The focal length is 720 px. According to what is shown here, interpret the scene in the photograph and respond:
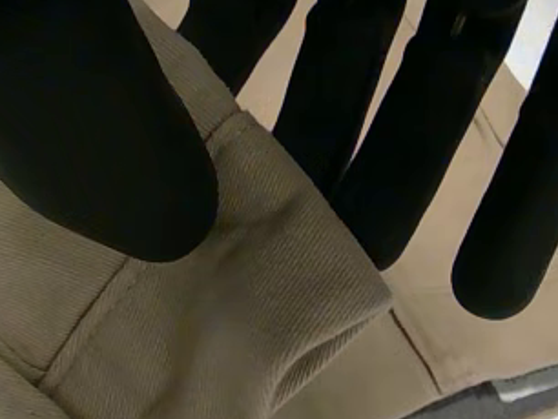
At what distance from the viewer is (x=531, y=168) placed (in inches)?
4.85

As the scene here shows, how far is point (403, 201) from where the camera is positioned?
13.5 centimetres

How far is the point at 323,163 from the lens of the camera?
0.141m

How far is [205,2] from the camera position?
14.0 cm

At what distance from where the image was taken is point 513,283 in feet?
0.406

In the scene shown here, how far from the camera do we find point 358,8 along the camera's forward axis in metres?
0.135

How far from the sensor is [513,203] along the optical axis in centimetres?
12.4
